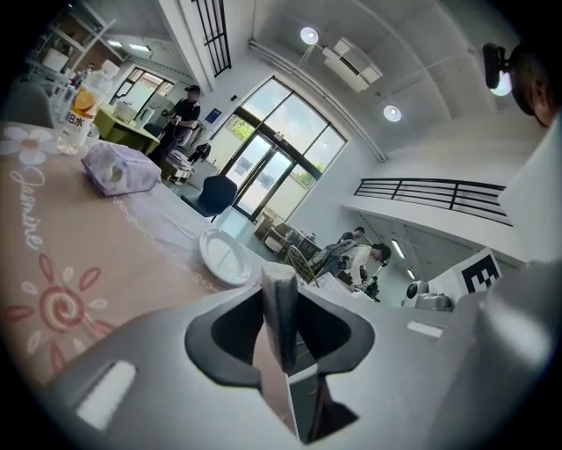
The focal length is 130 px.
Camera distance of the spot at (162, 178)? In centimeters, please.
About 208.9 centimeters.
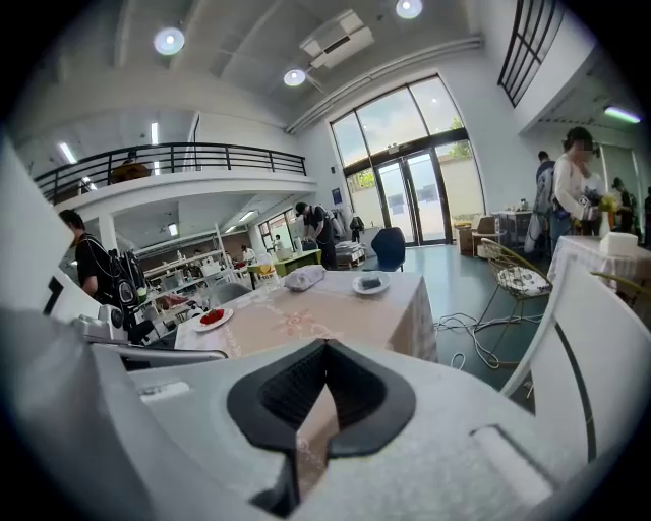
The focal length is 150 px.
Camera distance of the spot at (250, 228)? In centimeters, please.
About 552.4 centimeters.
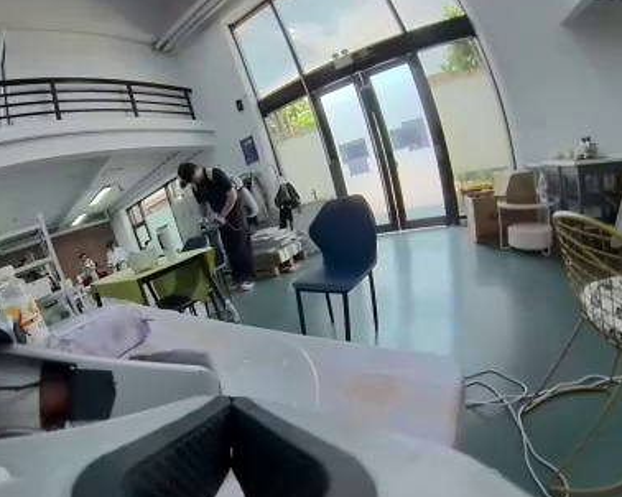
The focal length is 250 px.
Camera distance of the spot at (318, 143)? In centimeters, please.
About 394.0 centimeters.
